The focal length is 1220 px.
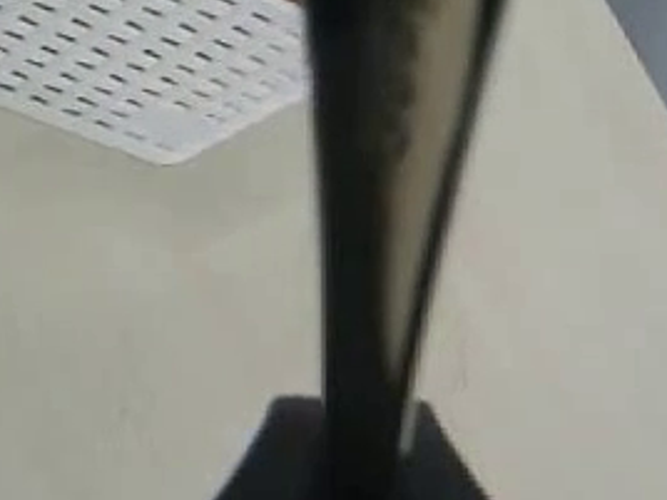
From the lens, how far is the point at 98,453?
0.310m

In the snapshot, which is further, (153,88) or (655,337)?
(655,337)

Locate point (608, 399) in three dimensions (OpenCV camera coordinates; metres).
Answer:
(0.100, 0.054, 0.452)

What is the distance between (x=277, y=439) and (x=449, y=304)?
312 millimetres

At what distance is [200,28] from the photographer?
11.32 inches

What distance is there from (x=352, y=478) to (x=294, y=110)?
0.312 m

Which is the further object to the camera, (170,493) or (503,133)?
(503,133)

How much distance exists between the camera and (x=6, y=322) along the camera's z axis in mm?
307

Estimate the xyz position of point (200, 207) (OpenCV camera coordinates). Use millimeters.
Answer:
(-39, -13, 361)

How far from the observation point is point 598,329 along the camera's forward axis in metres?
0.463

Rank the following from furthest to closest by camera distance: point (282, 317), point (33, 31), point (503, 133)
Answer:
point (503, 133), point (282, 317), point (33, 31)

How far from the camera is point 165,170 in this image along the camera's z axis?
1.175 feet

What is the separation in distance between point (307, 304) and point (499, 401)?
0.081m

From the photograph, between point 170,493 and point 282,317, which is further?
point 282,317

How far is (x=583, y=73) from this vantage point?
0.527m

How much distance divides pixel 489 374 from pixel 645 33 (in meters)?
0.449

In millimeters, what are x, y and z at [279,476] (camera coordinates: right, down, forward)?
(-4, 18, 99)

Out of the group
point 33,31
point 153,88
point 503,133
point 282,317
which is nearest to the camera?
point 33,31

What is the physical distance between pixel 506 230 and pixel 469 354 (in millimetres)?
61

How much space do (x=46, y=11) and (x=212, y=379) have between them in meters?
0.113

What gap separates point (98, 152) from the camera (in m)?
0.344

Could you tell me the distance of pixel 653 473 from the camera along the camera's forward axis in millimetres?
452

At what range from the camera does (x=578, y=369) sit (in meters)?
0.447
